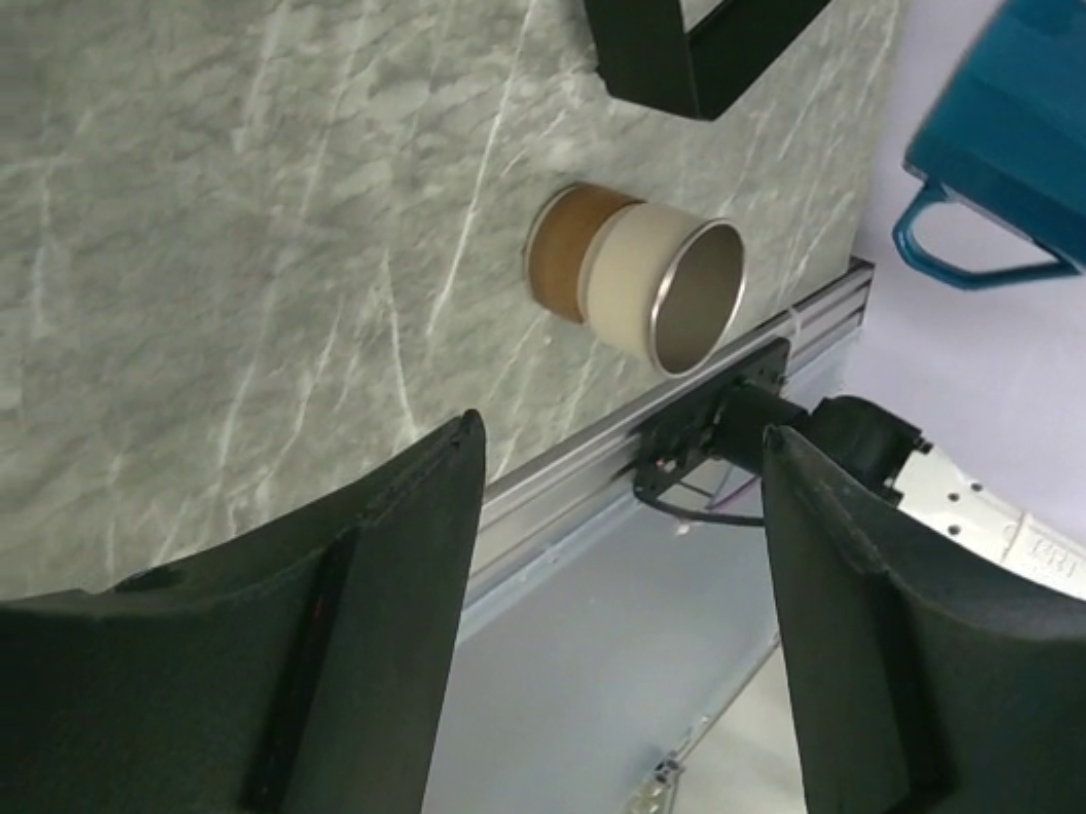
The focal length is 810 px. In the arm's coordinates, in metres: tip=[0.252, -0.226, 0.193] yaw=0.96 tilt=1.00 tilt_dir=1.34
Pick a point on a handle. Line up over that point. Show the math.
Handle: pixel (1058, 270)
Going straight down, the gripper lands at: (140, 209)
Gap right in the picture ≈ 0.225 m
Gap up in the picture ≈ -0.048 m
Picture right, in the arm's axes = (cos(yaw), sin(yaw)) = (cos(0.96), sin(0.96)) = (0.574, 0.819)
Picture up, in the arm's axes = (-sin(yaw), cos(yaw)) = (-0.819, 0.574)
Move = gap right · picture right + gap up · picture up = 0.225 · (0.574, 0.819) + (-0.048) · (-0.819, 0.574) = (0.168, 0.157) m
Goal = tip + move = (0.252, -0.226) + (0.168, 0.157) = (0.420, -0.069) m
Length of the move = √(0.168² + 0.157²) = 0.230 m
Lined up before the move (within 0.02 m)? 0.230 ≥ 0.02, so no
